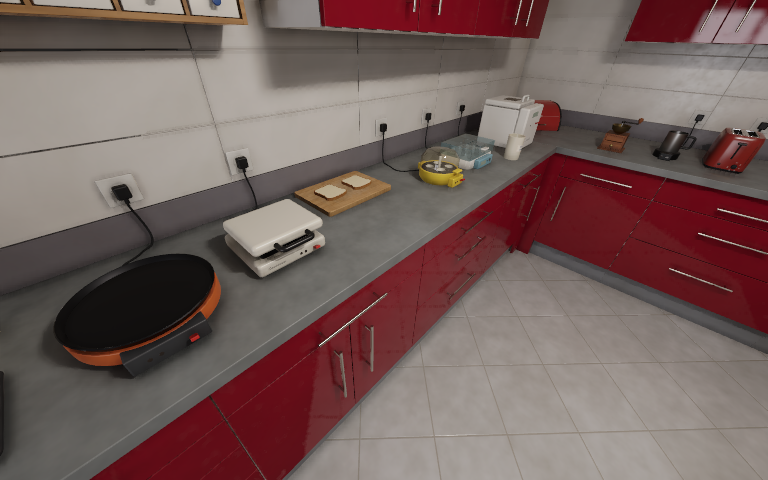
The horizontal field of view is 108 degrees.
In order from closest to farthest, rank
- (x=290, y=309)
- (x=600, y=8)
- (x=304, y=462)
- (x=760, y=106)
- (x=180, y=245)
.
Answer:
(x=290, y=309), (x=180, y=245), (x=304, y=462), (x=760, y=106), (x=600, y=8)

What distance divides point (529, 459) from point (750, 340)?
168.9 cm

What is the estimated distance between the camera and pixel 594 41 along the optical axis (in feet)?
6.865

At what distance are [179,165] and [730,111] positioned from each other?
305.0 cm

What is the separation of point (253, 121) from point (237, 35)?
0.251 meters

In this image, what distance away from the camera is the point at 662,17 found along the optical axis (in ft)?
5.347

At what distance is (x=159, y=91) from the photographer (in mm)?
802

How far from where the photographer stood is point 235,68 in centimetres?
91.3

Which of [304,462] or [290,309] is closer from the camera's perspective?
[290,309]

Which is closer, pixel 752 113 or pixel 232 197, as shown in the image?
pixel 232 197

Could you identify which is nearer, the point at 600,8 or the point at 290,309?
the point at 290,309

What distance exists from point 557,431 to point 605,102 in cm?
232.2

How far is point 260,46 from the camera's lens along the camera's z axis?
0.939m

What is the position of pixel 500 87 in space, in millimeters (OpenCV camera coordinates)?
(946, -1238, 2300)

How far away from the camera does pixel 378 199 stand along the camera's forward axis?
122.8cm

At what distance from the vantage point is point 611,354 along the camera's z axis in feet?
5.449

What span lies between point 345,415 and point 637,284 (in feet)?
7.018

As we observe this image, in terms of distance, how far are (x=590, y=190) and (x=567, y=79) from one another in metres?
1.031

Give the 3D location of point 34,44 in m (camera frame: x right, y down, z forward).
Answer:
(-0.767, -0.429, 0.621)

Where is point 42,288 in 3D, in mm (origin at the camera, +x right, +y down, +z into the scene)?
(-917, 130, 761)

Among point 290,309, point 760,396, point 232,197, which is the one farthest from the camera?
point 760,396

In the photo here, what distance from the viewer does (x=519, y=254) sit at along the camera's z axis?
7.960ft

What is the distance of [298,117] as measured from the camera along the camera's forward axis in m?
1.138
